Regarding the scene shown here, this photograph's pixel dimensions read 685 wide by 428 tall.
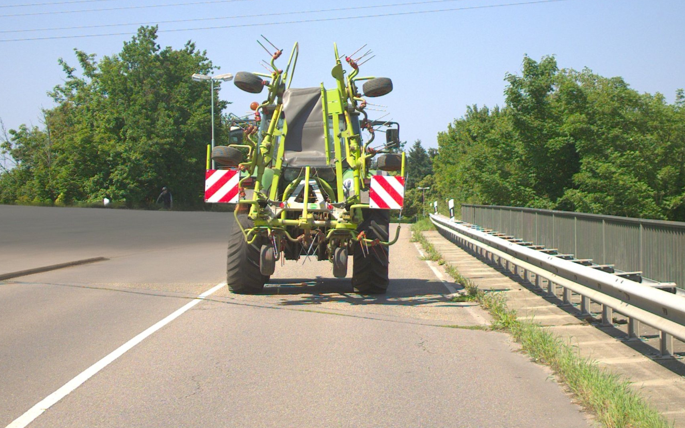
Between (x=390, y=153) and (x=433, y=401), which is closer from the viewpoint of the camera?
(x=433, y=401)

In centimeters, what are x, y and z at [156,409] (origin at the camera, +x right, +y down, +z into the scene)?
(-128, 134, 943)

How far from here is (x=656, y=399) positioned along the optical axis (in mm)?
9496

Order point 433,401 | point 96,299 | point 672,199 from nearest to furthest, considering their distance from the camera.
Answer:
point 433,401 < point 96,299 < point 672,199

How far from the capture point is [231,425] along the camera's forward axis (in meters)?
8.93

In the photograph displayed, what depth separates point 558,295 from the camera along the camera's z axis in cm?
1787

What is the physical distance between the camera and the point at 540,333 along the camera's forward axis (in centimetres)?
1292

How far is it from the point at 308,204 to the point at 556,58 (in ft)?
94.6

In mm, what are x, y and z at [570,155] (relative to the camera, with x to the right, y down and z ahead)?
(7382, -1892, 44398)

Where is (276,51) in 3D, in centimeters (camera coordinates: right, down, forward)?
(-86, -209, 1769)

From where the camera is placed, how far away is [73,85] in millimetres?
79502

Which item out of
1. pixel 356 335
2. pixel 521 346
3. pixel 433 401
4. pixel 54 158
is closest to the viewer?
pixel 433 401

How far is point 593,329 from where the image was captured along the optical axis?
14.0m

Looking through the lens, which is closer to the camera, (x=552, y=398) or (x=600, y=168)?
(x=552, y=398)

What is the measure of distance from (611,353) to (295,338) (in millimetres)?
3354

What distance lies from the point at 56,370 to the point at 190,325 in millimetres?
3802

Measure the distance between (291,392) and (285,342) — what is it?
10.9ft

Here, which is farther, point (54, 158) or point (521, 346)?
point (54, 158)

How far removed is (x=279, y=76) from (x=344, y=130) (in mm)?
1154

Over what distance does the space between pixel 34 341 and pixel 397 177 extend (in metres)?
6.71

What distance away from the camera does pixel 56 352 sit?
499 inches

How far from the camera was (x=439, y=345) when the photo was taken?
1331 centimetres

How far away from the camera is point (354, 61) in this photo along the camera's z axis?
670 inches
